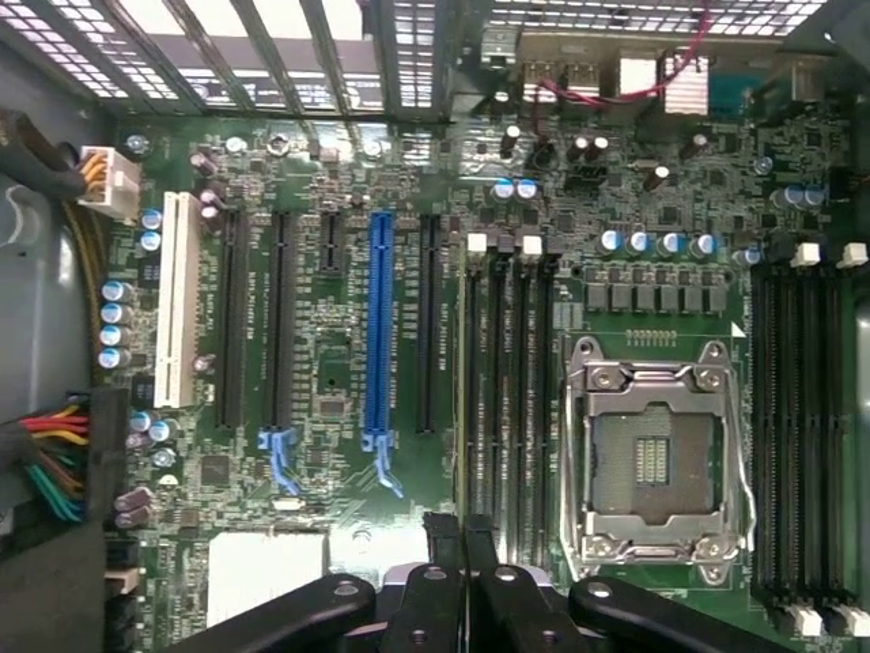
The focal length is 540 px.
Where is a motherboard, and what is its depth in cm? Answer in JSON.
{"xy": [378, 325], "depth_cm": 21.8}
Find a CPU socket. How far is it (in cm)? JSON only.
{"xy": [654, 490], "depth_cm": 22.3}
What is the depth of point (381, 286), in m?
0.22
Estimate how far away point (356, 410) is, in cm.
22.4
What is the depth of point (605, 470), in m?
0.22
